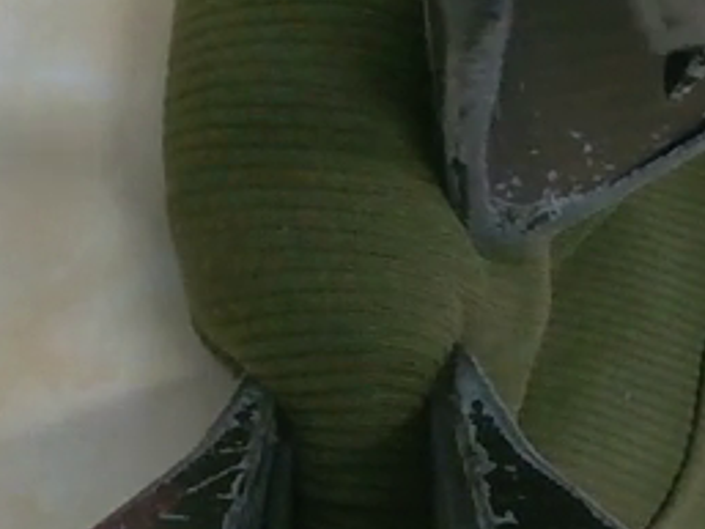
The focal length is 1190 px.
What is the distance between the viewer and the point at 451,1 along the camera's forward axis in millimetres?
79

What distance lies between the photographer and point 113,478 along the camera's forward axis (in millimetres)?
146

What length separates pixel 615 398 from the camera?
7.19 inches

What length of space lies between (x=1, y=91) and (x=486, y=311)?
0.205 feet

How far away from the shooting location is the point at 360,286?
128 mm

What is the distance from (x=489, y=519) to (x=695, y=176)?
0.113m

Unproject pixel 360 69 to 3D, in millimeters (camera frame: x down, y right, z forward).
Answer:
(-21, 1, 130)

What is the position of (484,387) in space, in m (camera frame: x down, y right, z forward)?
(0.013, 0.014, 0.129)

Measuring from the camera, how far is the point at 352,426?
0.385ft

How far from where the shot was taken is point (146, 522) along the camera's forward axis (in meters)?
0.094

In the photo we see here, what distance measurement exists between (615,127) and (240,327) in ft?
0.151

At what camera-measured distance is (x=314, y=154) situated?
5.08 inches

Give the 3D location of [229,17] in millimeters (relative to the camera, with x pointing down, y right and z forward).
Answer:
(-28, -14, 133)

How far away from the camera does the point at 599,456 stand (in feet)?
0.597

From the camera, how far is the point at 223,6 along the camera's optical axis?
13.3 cm

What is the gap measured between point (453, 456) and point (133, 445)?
0.053 metres
